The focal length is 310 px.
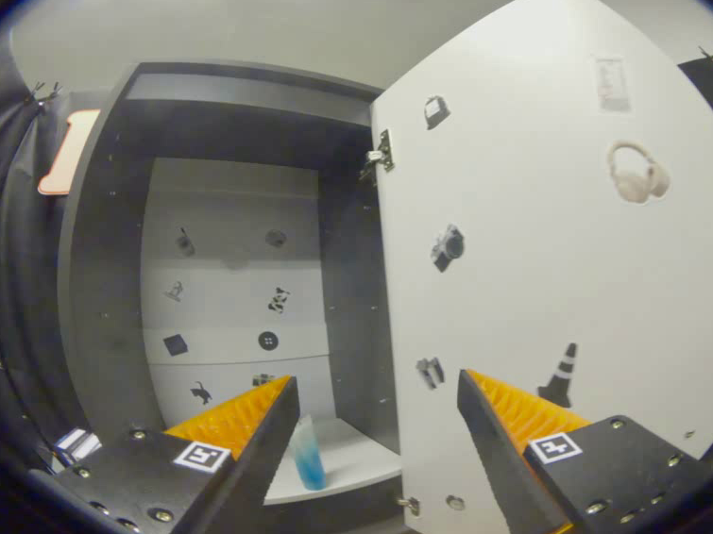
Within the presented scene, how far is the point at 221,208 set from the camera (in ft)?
1.862

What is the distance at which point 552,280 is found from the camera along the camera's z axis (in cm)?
19.0

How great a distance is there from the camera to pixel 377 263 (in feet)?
1.401

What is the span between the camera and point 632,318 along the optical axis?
0.134 metres

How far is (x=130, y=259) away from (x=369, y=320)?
412 mm

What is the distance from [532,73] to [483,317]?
0.823 feet

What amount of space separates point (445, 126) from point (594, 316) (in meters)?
0.247

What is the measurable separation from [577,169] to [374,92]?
1.132ft

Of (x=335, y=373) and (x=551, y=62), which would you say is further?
(x=335, y=373)

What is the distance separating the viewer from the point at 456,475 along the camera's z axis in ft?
0.820

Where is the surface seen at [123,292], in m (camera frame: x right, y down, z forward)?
(-0.362, 0.048, 0.378)

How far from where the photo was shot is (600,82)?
129mm

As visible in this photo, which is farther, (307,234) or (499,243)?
(307,234)

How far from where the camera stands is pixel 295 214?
0.645m

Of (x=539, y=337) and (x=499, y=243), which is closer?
(x=539, y=337)

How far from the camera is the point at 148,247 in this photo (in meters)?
0.482

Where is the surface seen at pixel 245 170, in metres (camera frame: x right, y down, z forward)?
(-0.240, -0.232, 0.600)
